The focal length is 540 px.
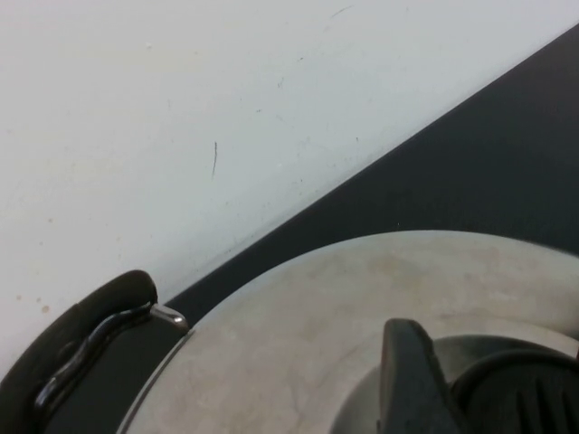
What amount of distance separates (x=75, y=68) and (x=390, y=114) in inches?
13.21

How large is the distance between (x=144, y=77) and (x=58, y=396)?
228 millimetres

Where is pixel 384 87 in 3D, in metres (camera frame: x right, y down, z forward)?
(0.102, -0.141, 0.564)

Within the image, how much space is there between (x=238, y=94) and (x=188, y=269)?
156mm

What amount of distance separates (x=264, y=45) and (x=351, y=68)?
0.112 metres

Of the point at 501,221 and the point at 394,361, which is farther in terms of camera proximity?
the point at 501,221

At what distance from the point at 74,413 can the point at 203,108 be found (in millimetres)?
237

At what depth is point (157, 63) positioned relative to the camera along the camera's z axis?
391 mm

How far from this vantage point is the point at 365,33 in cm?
52.1

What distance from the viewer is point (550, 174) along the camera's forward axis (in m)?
0.499

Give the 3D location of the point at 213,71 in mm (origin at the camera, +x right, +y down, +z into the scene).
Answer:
(-56, -118, 423)

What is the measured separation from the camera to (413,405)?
79mm

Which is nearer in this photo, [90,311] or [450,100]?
[90,311]

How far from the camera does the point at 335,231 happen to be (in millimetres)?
480

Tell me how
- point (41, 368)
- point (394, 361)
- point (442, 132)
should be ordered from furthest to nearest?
point (442, 132) → point (41, 368) → point (394, 361)

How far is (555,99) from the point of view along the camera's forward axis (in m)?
0.597

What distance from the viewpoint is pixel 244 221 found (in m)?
0.499

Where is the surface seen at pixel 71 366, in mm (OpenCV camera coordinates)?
(-152, 101, 389)

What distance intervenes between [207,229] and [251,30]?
0.168m

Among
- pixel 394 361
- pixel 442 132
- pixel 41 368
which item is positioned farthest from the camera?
pixel 442 132

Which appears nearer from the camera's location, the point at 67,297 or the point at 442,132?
the point at 67,297

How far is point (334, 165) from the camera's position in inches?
21.68

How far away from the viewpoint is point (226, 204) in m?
0.479
